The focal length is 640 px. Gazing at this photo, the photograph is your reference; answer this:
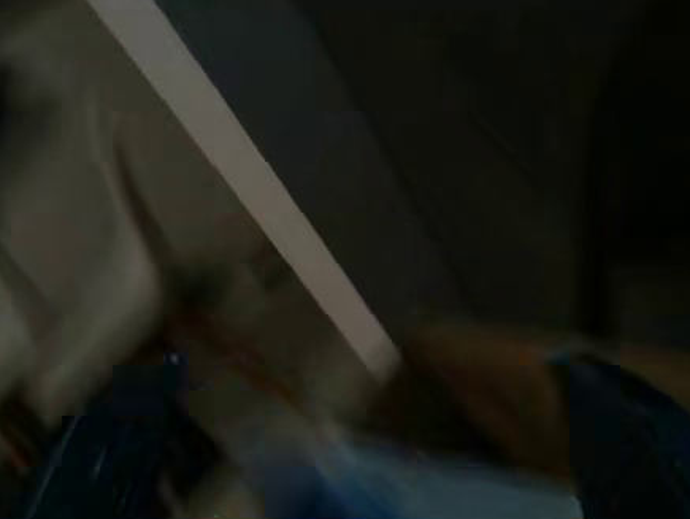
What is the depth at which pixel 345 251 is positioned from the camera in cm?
108.4

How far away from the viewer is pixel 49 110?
84.7cm

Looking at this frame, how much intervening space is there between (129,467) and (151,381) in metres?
0.018

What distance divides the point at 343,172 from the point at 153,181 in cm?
28.4

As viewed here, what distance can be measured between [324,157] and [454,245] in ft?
0.800

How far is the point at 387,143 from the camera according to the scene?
2.962 ft

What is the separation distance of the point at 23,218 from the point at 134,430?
88.6cm

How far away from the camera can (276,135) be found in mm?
1014

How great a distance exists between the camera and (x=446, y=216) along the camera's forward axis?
0.898 meters

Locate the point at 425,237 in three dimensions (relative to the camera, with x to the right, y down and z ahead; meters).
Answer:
(0.118, -0.032, 0.955)

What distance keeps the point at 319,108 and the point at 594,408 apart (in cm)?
88.9

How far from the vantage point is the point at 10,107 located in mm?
841

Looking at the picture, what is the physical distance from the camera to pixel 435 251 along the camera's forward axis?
958 millimetres

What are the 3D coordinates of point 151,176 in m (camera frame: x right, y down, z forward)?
(-0.271, -0.115, 0.893)

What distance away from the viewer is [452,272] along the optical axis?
0.956 metres

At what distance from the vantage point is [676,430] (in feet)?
0.269

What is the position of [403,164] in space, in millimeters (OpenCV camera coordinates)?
(80, -131, 896)
